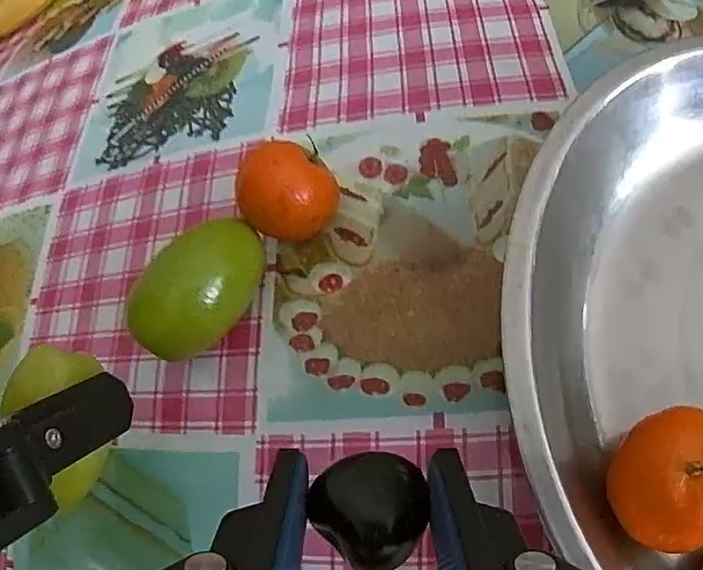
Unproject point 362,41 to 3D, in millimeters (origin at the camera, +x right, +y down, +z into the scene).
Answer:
(5, -114, 234)

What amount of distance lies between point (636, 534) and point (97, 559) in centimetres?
18.2

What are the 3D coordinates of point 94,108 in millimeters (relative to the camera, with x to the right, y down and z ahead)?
(-146, -103, 272)

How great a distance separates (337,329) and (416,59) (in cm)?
12.6

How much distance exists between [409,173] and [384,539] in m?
0.135

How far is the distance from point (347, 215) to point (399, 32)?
100mm

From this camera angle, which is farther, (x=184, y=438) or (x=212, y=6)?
(x=212, y=6)

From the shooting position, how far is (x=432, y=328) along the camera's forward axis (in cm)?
17.3

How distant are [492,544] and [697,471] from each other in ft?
0.208

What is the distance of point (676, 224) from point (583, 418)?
0.257ft

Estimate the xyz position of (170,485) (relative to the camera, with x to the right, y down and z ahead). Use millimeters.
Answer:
(-64, 70, 173)

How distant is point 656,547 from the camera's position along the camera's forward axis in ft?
0.361

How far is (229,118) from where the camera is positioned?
235 millimetres

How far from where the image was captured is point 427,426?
0.527 ft

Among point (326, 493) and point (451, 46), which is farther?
point (451, 46)

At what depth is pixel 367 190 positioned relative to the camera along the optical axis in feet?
0.656

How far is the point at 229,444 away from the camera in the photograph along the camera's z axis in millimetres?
174

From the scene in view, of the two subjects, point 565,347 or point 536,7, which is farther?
point 536,7

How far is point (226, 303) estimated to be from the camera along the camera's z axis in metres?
0.172

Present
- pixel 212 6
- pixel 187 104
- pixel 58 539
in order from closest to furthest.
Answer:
pixel 58 539, pixel 187 104, pixel 212 6

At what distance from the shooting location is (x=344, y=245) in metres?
0.194

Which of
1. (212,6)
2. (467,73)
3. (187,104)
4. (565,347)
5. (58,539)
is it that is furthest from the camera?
(212,6)

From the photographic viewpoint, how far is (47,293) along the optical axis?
0.742 ft
